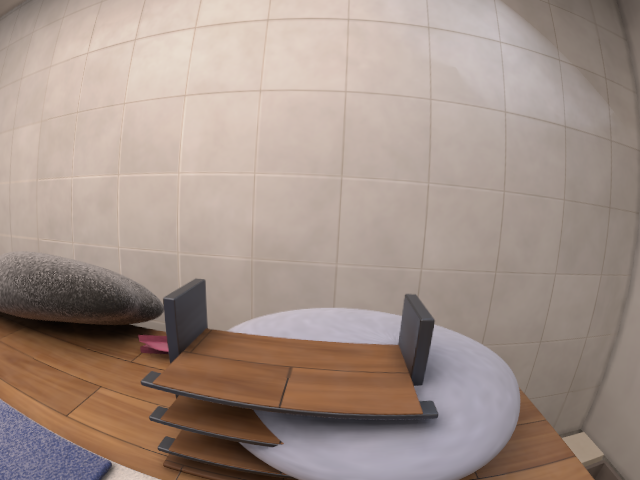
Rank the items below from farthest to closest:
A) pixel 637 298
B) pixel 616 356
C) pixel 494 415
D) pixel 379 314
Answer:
pixel 616 356, pixel 637 298, pixel 379 314, pixel 494 415

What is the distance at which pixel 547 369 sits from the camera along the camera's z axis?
1.111 meters

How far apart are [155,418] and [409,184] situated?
3.216ft

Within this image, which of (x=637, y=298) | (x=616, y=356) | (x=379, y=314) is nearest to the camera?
(x=379, y=314)

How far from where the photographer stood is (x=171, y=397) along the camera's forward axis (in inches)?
20.83

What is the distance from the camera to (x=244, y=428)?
13.62 inches

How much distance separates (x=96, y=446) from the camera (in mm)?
349

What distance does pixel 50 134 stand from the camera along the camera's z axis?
3.656 ft

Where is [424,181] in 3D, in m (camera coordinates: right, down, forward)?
(0.358, -0.200, 1.048)

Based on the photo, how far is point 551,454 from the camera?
0.360 m

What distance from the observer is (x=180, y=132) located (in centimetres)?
107.8

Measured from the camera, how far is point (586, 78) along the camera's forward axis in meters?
0.926

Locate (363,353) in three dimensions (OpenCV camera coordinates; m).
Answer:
(0.065, 0.169, 0.454)

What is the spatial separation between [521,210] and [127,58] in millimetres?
1710

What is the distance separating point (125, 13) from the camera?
3.331 ft

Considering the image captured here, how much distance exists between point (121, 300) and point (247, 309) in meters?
0.561

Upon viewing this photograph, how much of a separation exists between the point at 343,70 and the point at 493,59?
0.587m

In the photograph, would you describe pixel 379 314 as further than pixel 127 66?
No

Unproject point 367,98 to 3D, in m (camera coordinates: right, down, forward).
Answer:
(0.163, -0.486, 1.021)

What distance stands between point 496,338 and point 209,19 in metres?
1.704

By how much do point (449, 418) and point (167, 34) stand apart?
1.489 meters

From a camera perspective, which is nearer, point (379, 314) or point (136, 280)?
point (379, 314)
